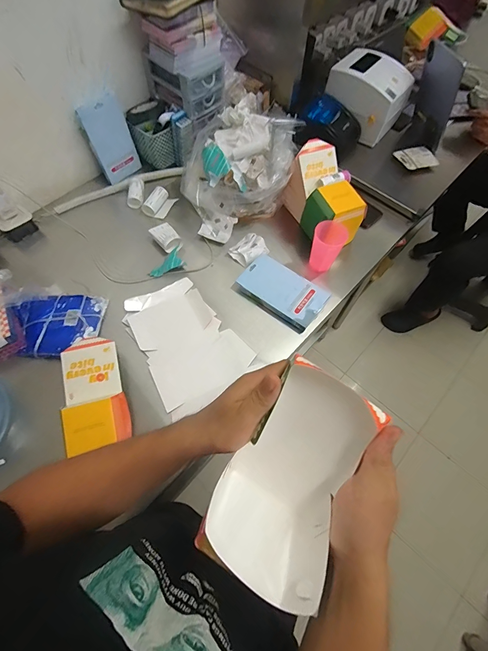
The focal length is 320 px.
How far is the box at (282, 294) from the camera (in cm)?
78.5
